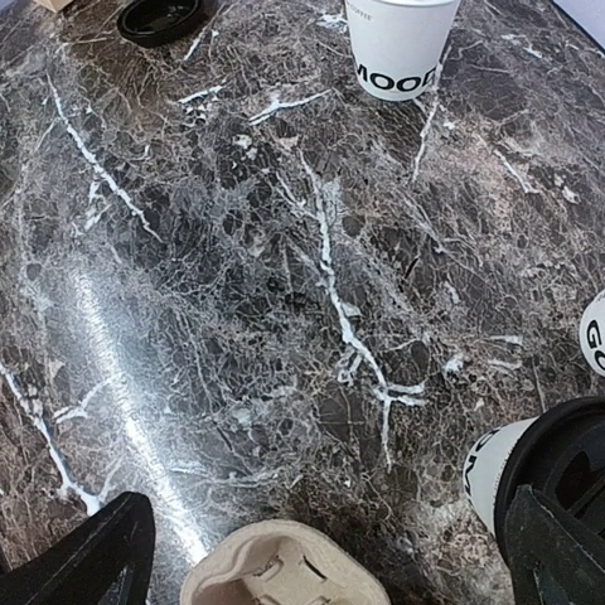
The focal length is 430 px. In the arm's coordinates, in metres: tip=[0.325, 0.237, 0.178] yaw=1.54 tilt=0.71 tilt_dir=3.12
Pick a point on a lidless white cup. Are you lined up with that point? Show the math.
Lidless white cup: at (397, 34)
Where the gripper would land if lowered vertically: (333, 459)
Error right in the picture: about 0.045 m
Error up in the picture: about 0.256 m
Picture right, in the arm's axes = (cos(yaw), sin(yaw)) = (cos(1.54), sin(1.54)) = (0.031, 1.000)
Picture up, in the arm's axes = (-sin(yaw), cos(yaw)) = (-1.000, 0.031)
Move = error right * picture right + error up * picture up = 0.045 * (0.031, 1.000) + 0.256 * (-1.000, 0.031) = (-0.255, 0.053) m
New position = tip + move = (0.325, 0.237) + (-0.255, 0.053) = (0.070, 0.290) m
Length of the move = sqrt((-0.255)^2 + 0.053^2) = 0.260 m
Lined up (within 0.02 m)? 0.260 >= 0.02, so no
